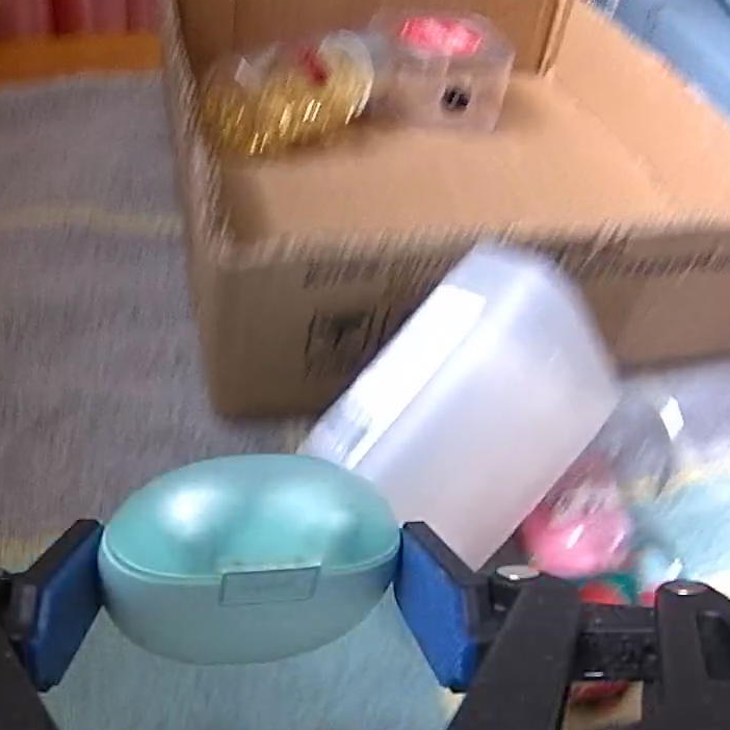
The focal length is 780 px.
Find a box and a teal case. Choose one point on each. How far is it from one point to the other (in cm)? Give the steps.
Box: at (521, 319), depth ~ 19.1 cm
Teal case: at (245, 566), depth ~ 12.4 cm
Gap across the image ~ 8.2 cm
Depth gap = 19.1 - 12.4 = 6.7 cm
Distance = sqrt(gap across the image**2 + depth gap**2) = sqrt(8.2**2 + 6.7**2) = 10.6 cm
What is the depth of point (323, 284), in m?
0.221
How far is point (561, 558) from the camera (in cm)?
21.5
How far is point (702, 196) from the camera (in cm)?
32.5
